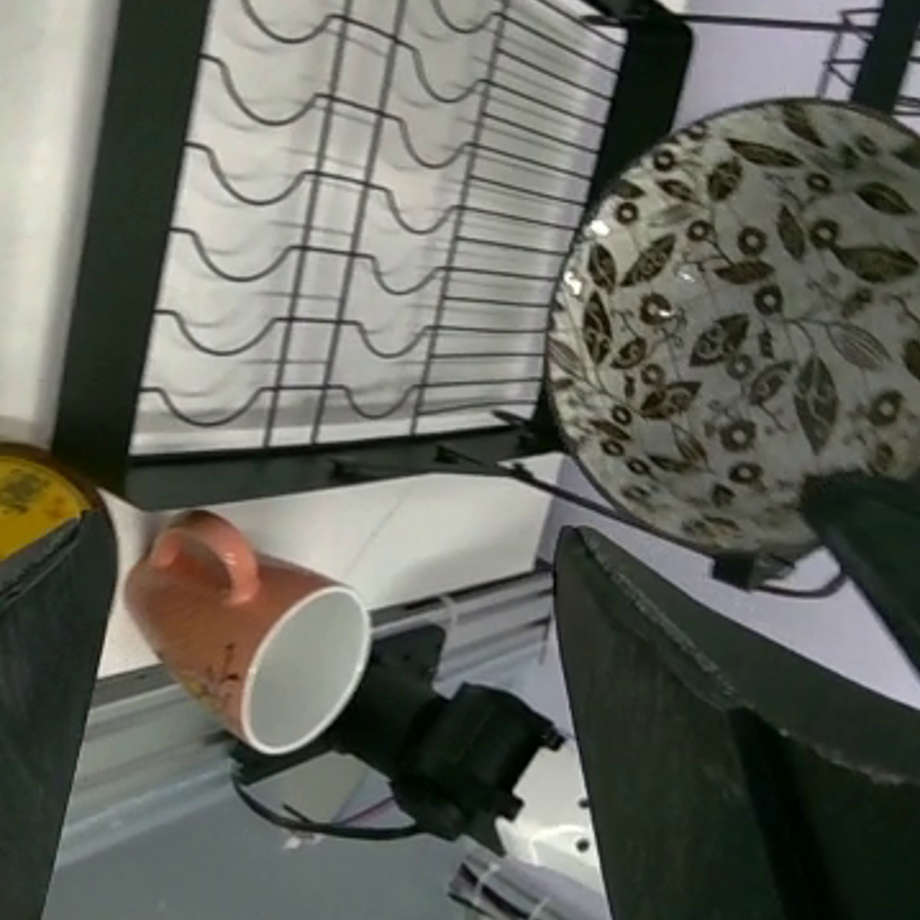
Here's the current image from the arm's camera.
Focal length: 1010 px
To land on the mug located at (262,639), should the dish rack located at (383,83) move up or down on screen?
down
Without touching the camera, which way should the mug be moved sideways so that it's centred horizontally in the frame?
right
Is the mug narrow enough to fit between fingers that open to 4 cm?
no
